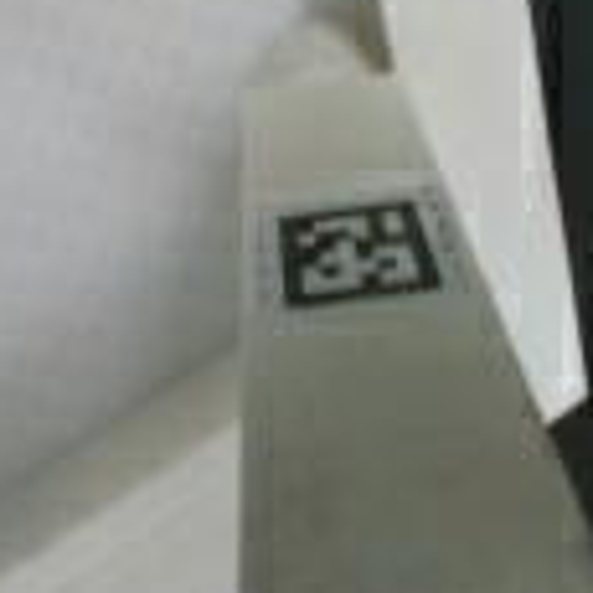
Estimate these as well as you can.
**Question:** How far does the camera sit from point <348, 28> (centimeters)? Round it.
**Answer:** Around 19 centimeters

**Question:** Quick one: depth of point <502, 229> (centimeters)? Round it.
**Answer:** Around 17 centimeters

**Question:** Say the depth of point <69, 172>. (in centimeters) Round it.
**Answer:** Around 19 centimeters

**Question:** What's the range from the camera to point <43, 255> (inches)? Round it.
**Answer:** Around 8 inches

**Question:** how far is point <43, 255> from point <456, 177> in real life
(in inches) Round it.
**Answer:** Around 4 inches

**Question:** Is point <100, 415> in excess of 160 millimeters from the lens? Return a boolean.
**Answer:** True

